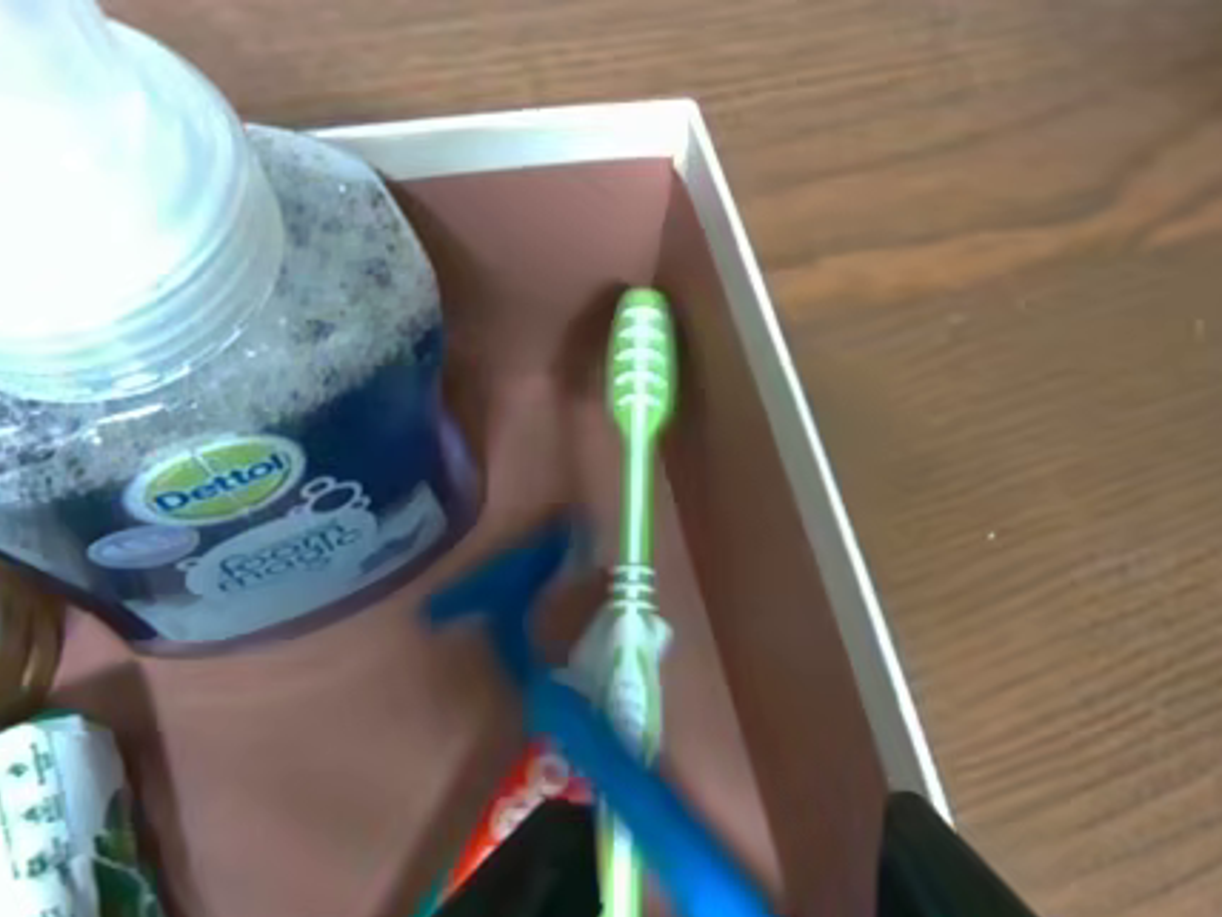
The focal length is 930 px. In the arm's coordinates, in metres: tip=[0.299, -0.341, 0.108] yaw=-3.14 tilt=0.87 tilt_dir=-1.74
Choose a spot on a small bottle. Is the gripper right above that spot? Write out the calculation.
Small bottle: pixel (118, 332)
Where the gripper would land: (598, 872)
Gap right in the image ~ -0.067 m
Gap up in the image ~ 0.051 m
Image right, in the arm's axes = (cos(yaw), sin(yaw)) = (cos(-3.14), sin(-3.14)) = (-1.000, -0.002)
Image up, in the arm's axes = (-sin(yaw), cos(yaw)) = (0.002, -1.000)
Move = gap right * image right + gap up * image up = -0.067 * (-1.000, -0.002) + 0.051 * (0.002, -1.000) = (0.067, -0.051) m
Goal = tip + move = (0.299, -0.341) + (0.067, -0.051) = (0.366, -0.392) m
Length of the move = sqrt(0.067**2 + (-0.051)**2) = 0.084 m
Lined up (within 0.02 m)? 0.084 >= 0.02, so no
